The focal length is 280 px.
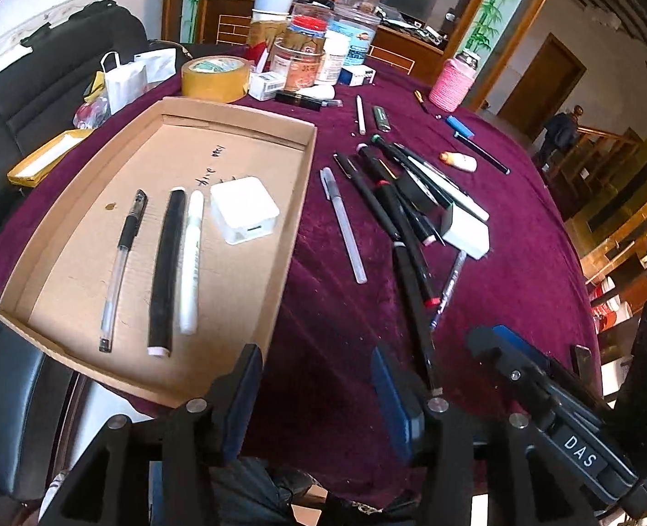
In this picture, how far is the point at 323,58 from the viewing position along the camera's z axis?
1.332 ft

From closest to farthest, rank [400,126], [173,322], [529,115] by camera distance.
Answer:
[173,322] < [400,126] < [529,115]

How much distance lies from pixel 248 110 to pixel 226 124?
0.111 ft

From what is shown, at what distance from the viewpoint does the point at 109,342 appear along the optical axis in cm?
14.6

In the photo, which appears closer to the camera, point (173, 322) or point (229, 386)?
point (229, 386)

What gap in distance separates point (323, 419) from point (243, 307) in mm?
98

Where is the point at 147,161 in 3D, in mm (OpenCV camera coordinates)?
(-191, -114, 249)

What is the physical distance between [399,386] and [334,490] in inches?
5.89

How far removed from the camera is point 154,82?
2.609 feet

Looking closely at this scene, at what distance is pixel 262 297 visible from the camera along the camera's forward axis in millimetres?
205

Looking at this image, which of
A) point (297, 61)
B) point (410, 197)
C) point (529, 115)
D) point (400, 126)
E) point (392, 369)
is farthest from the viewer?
point (529, 115)

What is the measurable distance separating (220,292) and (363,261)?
0.428 ft

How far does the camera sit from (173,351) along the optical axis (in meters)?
0.16

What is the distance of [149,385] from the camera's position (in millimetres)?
144

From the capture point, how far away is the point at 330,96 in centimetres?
41.2

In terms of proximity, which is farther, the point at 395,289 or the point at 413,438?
the point at 395,289

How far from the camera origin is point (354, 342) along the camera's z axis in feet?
0.69

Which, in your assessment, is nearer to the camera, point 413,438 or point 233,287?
point 413,438

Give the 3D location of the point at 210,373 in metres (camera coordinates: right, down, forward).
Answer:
(-0.074, 0.072, 0.163)

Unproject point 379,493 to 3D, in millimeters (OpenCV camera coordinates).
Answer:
(43, 170, 154)

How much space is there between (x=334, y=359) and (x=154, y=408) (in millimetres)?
136

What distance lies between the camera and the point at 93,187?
198 millimetres

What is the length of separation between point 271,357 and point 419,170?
30.1 centimetres
